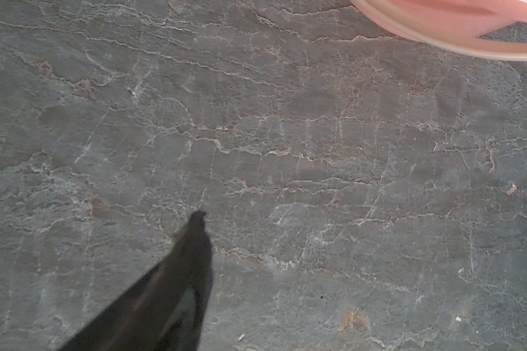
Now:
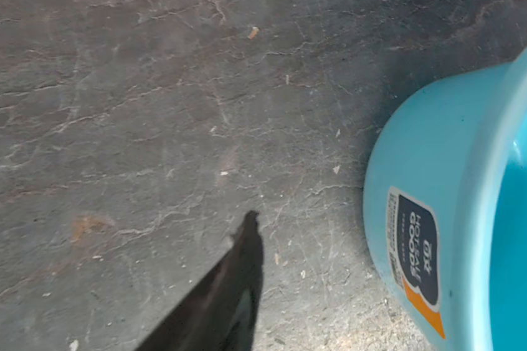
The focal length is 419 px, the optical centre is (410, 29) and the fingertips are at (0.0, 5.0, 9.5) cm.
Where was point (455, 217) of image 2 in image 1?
out of view
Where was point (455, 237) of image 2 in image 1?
out of view
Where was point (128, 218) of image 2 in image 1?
[380, 328]
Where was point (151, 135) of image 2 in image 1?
[416, 256]
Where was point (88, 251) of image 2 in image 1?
[345, 345]
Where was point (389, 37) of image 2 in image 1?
out of view
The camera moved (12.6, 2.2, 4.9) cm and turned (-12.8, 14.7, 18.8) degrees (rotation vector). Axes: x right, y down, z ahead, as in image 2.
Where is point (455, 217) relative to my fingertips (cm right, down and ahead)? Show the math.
Same point in image 1: out of view, so can't triangulate
Depth by eye ≈ 15.8 cm
Right of the camera ≈ 1.7 cm
Down from the camera ≈ 6.7 cm
From the fingertips = (right, down, depth) - fingertips = (1.7, 6.7, 15.8) - (0.0, 5.0, 9.5) = (1.7, 1.7, 6.3) cm
Between the fingers? no
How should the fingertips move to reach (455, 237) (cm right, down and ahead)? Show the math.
Same point in image 1: out of view, so can't triangulate
Depth by eye ≈ 15.6 cm
Right of the camera ≈ 1.7 cm
Down from the camera ≈ 7.3 cm
From the fingertips = (right, down, depth) - fingertips = (1.7, 7.3, 15.6) - (0.0, 5.0, 9.5) = (1.7, 2.3, 6.1) cm
Between the fingers? no
